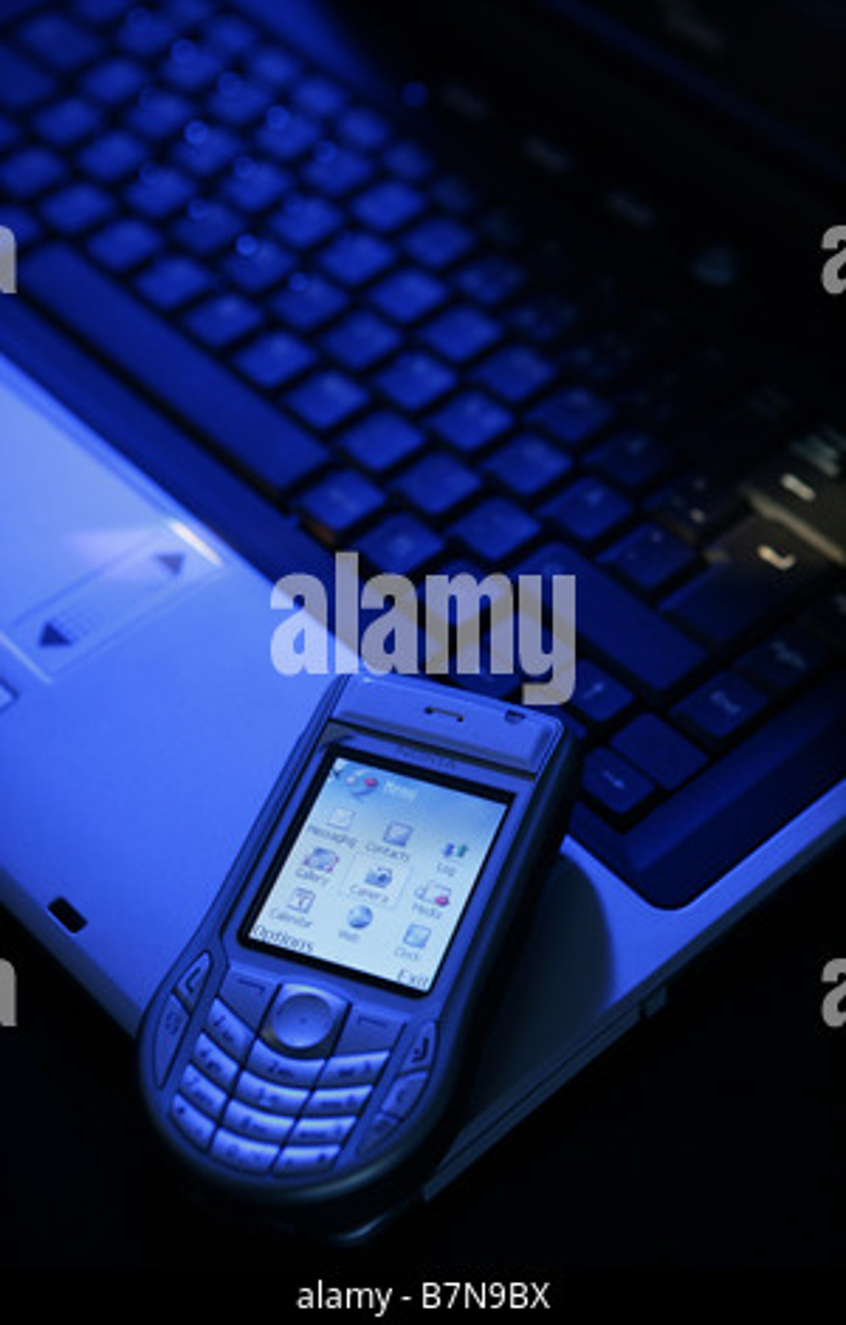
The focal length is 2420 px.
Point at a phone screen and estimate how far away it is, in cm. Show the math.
Pixel: (379, 872)
Edge pixels: (286, 951), (475, 790)
Apparent span = sqrt((475 - 286)^2 + (951 - 790)^2) = 248 px
Real span: about 4.5 cm
Distance = focal length * real span / apparent span = 2420 * 4.5 / 248 = 43.9 cm
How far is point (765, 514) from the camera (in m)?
0.50
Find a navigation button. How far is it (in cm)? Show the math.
Pixel: (305, 1021)
Edge pixels: (266, 1038), (345, 1002)
Apparent span = sqrt((345 - 266)^2 + (1038 - 1002)^2) = 87 px
Real span: about 1.5 cm
Distance = focal length * real span / apparent span = 2420 * 1.5 / 87 = 41.7 cm
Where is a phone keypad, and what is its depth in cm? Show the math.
Pixel: (283, 1072)
Edge pixels: (156, 1052), (421, 1092)
Apparent span = sqrt((421 - 156)^2 + (1092 - 1052)^2) = 268 px
Real span: about 4.6 cm
Distance = focal length * real span / apparent span = 2420 * 4.6 / 268 = 41.5 cm
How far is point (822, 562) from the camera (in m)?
0.49
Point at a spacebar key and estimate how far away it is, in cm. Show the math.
Pixel: (173, 370)
Edge pixels: (29, 257), (305, 475)
Apparent span = sqrt((305 - 29)^2 + (475 - 257)^2) = 352 px
Real span: about 7.7 cm
Distance = focal length * real span / apparent span = 2420 * 7.7 / 352 = 52.9 cm
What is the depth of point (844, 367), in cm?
51.5
